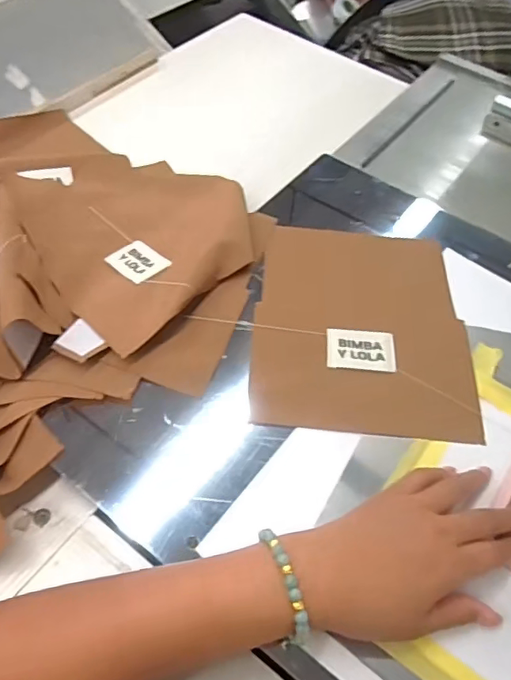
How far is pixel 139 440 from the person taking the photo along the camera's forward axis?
1.337 feet

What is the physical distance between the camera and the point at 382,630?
12.78 inches

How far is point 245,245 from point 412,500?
27.6 cm

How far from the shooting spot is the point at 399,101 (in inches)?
27.77

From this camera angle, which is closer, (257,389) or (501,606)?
(501,606)

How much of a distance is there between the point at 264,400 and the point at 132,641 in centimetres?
19.7

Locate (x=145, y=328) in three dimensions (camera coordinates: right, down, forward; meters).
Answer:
(-0.093, -0.010, 0.446)

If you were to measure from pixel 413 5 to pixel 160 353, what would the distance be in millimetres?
853

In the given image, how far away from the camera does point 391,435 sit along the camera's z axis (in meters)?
0.421

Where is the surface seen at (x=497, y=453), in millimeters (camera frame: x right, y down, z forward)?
(189, 89, 414)

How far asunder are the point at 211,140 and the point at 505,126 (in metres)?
0.345

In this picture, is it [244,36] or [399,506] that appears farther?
[244,36]

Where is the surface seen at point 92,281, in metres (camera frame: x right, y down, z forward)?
(-0.152, -0.054, 0.494)

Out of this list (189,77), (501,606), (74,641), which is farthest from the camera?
(189,77)

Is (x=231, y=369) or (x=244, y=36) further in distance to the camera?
(x=244, y=36)

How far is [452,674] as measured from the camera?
0.328m

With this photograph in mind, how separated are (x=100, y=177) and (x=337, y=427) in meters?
0.382

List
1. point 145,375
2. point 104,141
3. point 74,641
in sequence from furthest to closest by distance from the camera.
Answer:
point 104,141, point 145,375, point 74,641

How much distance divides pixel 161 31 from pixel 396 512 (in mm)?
1054

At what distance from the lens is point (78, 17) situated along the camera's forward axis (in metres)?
0.969

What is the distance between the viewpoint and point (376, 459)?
1.338 ft

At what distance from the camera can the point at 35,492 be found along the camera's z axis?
0.400m

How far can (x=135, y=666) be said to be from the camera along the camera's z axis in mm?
291
